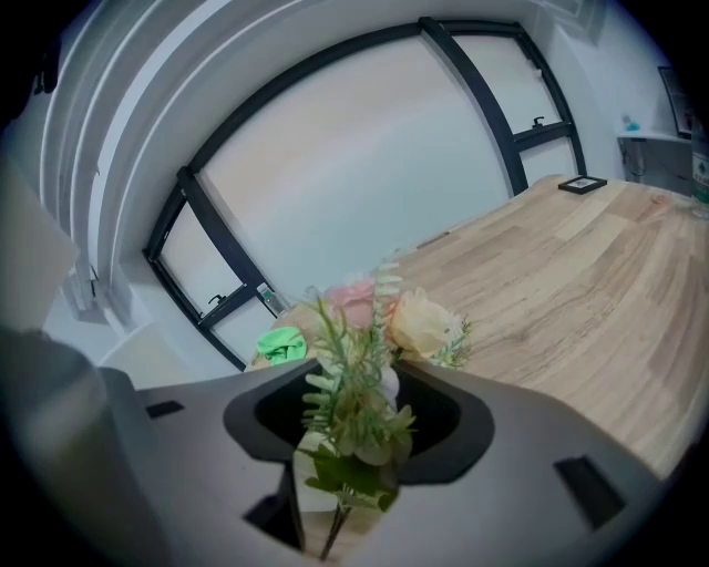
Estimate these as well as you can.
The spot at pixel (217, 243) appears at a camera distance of 0.833 meters.
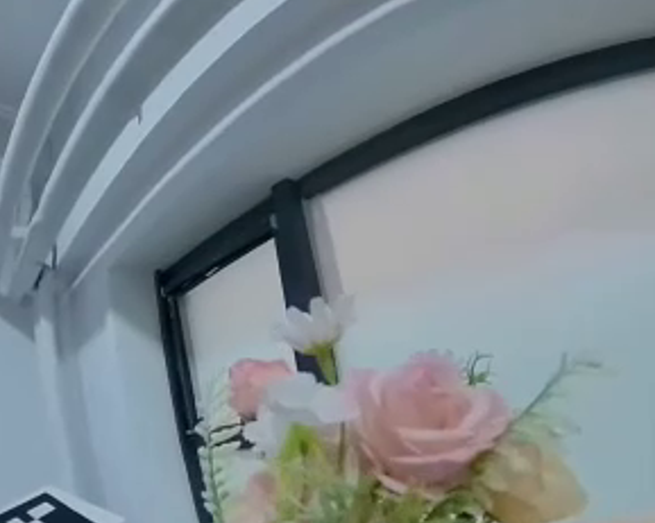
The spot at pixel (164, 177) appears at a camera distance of 1.360 meters.
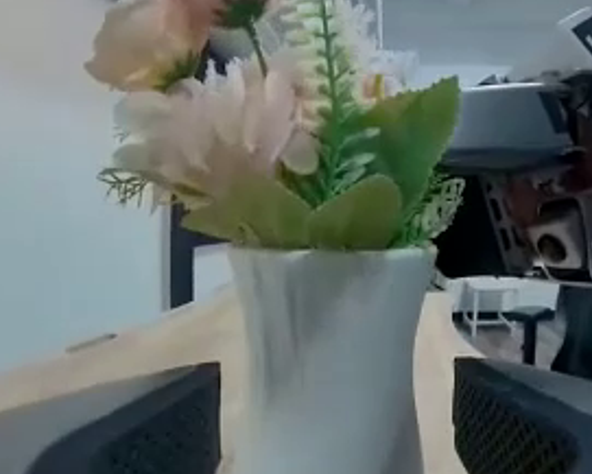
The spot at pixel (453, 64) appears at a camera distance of 2.890 meters.
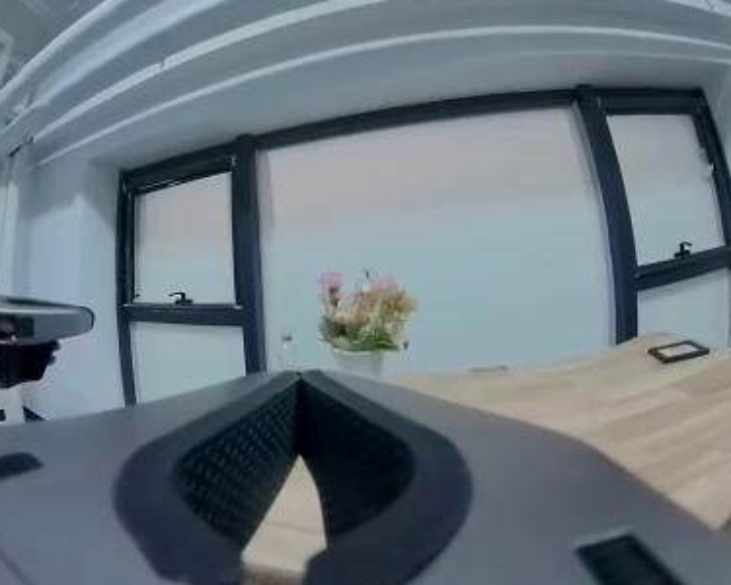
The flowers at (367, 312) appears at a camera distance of 0.405 meters.
